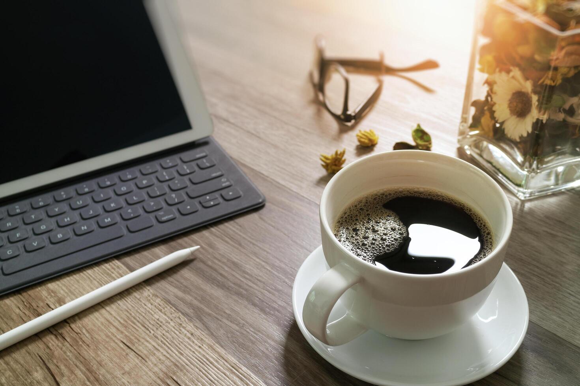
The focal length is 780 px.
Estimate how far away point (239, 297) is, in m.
0.467
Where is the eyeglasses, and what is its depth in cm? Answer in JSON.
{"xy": [352, 66], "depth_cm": 69.2}
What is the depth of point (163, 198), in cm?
53.4
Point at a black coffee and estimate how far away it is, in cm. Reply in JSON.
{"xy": [414, 231], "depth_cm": 43.9}
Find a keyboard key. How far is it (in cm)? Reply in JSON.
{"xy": [208, 187], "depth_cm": 54.1}
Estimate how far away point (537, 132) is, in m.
0.496
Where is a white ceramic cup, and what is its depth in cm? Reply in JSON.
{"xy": [392, 287], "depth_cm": 38.5}
